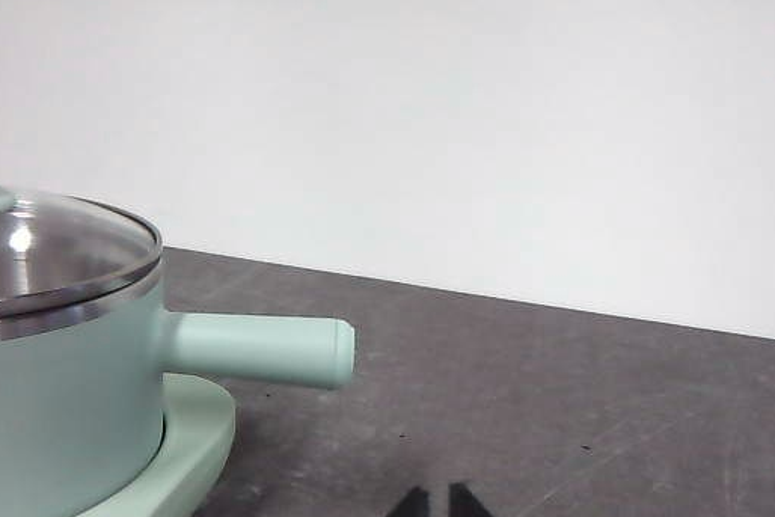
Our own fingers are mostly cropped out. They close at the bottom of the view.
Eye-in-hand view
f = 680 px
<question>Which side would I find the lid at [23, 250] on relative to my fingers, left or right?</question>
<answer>Left.</answer>
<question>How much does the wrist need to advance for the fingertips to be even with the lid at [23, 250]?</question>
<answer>17.5 centimetres.</answer>
